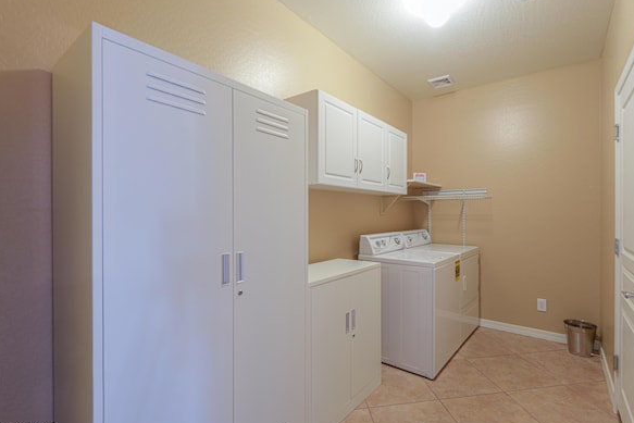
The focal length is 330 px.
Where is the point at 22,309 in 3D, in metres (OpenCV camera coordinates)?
(-1.09, 0.37, 1.26)

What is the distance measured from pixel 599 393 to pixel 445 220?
196 cm

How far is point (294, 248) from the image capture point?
1668 mm

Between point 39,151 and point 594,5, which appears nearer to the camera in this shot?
point 39,151

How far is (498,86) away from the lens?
3356mm

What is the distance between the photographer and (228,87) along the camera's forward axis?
1.38 metres

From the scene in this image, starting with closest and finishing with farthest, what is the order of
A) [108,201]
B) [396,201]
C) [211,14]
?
1. [108,201]
2. [211,14]
3. [396,201]

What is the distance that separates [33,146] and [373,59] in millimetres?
2577

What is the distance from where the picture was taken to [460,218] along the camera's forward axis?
11.8ft

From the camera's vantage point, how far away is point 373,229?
3.18 m

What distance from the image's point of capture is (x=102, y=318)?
3.37ft

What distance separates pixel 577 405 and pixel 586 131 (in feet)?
7.55

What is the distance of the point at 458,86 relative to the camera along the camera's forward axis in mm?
3491

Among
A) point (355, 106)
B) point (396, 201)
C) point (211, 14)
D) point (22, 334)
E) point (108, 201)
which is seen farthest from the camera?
point (396, 201)

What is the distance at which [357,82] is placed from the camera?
3.03 meters

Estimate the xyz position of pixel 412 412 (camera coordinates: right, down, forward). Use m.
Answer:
(0.61, 1.27, 2.04)

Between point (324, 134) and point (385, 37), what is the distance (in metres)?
1.13

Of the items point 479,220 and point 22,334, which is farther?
point 479,220

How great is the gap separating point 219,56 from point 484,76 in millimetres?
2642

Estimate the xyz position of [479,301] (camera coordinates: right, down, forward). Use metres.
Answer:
(1.74, 0.97, 3.46)

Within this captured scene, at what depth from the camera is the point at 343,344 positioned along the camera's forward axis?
200 centimetres

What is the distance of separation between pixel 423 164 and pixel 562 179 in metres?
1.37

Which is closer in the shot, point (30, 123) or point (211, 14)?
point (30, 123)
